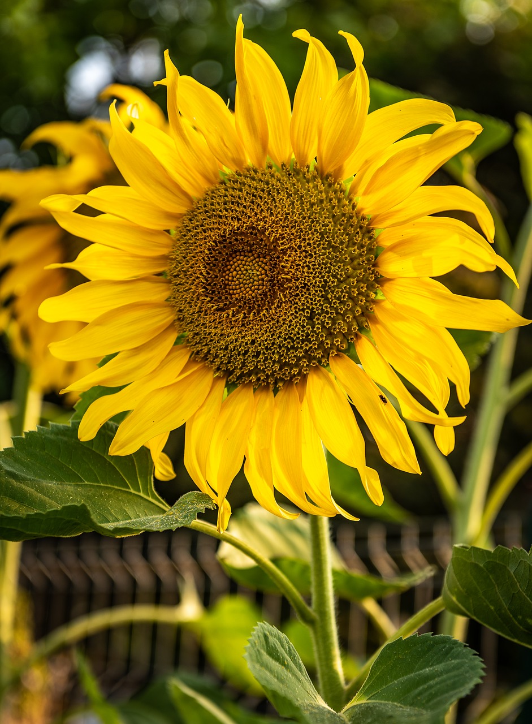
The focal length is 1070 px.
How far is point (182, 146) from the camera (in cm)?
51.8
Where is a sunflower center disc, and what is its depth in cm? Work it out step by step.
Position in the image: (271, 274)
Endpoints: (223, 372), (318, 175)
Span in the image = sqrt((318 - 223)^2 + (372 - 175)^2) = 219 px
Physical span: about 10.9 cm
Depth = focal length * physical span / span in the image = 1070 * 10.9 / 219 = 53.3 cm
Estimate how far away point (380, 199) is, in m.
0.493
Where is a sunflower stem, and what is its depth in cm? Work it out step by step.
Position in the image: (325, 615)
Endpoints: (317, 516), (334, 710)
Span in the image = sqrt((334 - 317)^2 + (710 - 516)^2) = 195 px
Physical span: about 9.3 cm
Depth = focal length * physical span / span in the image = 1070 * 9.3 / 195 = 51.0 cm
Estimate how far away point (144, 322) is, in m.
0.549
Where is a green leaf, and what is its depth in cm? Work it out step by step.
Position in the image: (297, 558)
Endpoints: (221, 543), (418, 583)
Span in the image = sqrt((418 - 221)^2 + (583 - 543)^2) = 201 px
Physical span: about 12.0 cm
Depth = focal length * physical span / span in the image = 1070 * 12.0 / 201 = 63.9 cm
